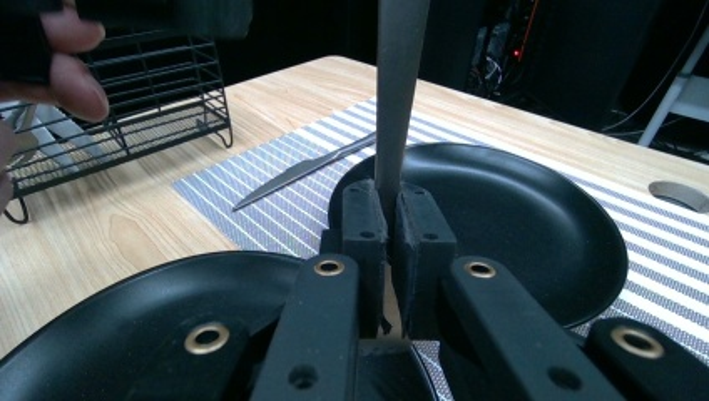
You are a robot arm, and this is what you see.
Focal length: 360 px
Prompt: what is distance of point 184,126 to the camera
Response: about 436 mm

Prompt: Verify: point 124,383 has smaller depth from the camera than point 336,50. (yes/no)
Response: yes

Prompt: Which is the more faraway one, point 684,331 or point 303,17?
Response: point 303,17

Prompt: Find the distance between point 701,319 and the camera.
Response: about 231 mm

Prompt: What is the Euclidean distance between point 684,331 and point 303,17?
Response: about 1389 mm

